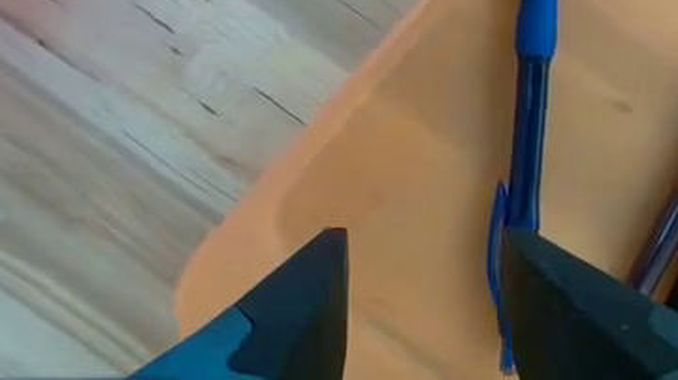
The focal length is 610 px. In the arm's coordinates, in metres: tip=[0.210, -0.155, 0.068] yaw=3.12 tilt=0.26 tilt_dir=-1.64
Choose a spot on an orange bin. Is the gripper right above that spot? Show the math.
Orange bin: pixel (381, 166)
Spot straight below the gripper: (405, 181)
Error right in the picture ≈ -0.007 m
Error up in the picture ≈ 0.005 m
Picture right, in the arm's axes = (cos(yaw), sin(yaw)) = (cos(3.12), sin(3.12)) = (-1.000, 0.022)
Picture up, in the arm's axes = (-sin(yaw), cos(yaw)) = (-0.022, -1.000)
Move = error right × picture right + error up × picture up = -0.007 × (-1.000, 0.022) + 0.005 × (-0.022, -1.000) = (0.007, -0.005) m
Target = tip + move = (0.210, -0.155) + (0.007, -0.005) = (0.217, -0.160) m
Length of the move = √(0.007² + (-0.005)²) = 0.009 m
Lined up (within 0.02 m)? 0.009 < 0.02, so yes
